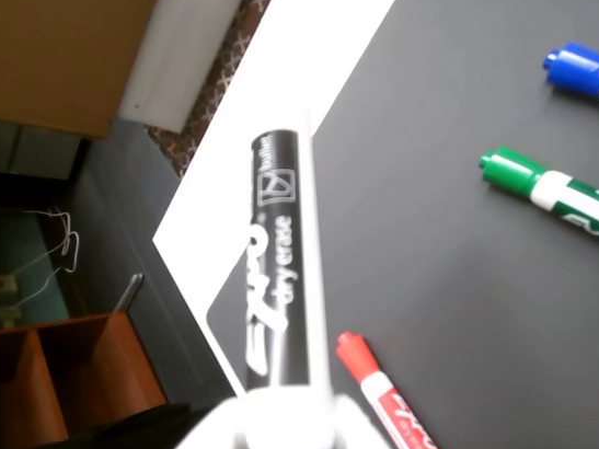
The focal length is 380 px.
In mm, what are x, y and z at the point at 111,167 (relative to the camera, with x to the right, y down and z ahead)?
(-1083, -331, 2180)

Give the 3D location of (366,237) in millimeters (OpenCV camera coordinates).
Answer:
(44, 8, 249)

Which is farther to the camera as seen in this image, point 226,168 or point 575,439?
point 226,168

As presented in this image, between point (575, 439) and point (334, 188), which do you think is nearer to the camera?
point (575, 439)

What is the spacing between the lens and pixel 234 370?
1.103ft

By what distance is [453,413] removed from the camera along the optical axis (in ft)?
0.68

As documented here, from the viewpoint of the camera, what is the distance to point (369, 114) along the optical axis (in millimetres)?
253

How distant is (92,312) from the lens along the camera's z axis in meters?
2.25

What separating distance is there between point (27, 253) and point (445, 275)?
2795mm

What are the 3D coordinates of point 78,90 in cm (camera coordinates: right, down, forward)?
(-30.1, -18.3, 51.4)

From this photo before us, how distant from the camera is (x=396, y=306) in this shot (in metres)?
0.23

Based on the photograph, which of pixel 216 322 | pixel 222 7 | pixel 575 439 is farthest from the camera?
pixel 222 7

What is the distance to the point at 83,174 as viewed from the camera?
245.2 cm

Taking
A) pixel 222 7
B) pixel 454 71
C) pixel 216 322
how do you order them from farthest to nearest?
1. pixel 222 7
2. pixel 216 322
3. pixel 454 71

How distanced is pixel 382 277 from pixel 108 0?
1.583 ft

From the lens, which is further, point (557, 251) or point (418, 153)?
point (418, 153)

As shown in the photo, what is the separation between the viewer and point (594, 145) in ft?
0.57

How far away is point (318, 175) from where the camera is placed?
11.04 inches

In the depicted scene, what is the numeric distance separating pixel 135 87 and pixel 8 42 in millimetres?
162

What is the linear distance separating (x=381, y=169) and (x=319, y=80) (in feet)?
0.31

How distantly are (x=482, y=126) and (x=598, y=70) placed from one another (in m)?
0.06

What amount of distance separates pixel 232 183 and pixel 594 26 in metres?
0.27

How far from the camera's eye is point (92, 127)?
0.56 metres
